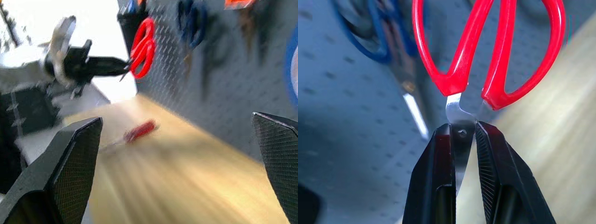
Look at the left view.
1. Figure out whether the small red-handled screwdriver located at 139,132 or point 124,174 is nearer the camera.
point 124,174
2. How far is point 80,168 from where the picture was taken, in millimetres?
76 millimetres
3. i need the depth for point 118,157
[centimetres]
50.5 centimetres
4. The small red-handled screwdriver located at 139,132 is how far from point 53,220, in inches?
20.0 inches
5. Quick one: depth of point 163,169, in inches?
16.9 inches
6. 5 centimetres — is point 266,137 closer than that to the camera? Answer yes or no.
no
